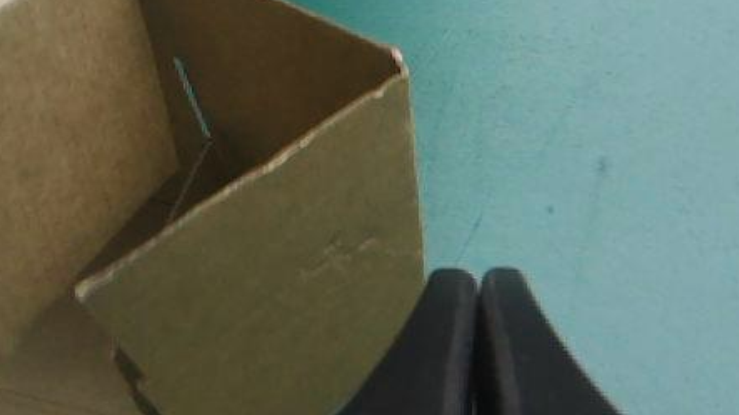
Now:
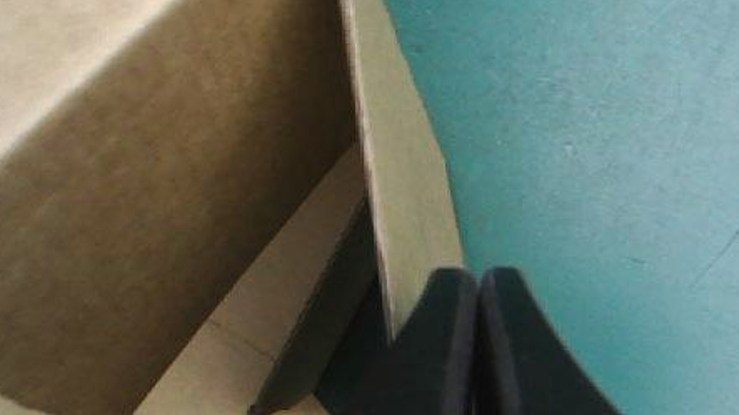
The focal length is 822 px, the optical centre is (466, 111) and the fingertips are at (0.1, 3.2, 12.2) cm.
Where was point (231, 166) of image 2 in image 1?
[82, 131]
